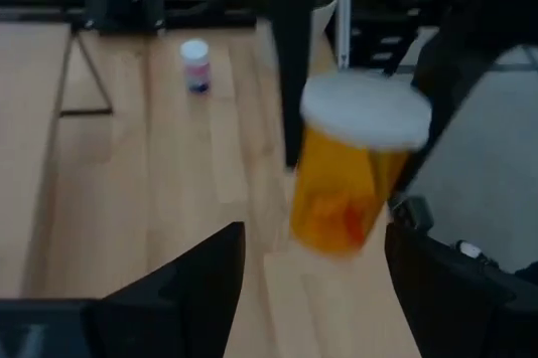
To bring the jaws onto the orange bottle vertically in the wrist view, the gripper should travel 0.9 inches up.
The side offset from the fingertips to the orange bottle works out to 0.3 inches right.
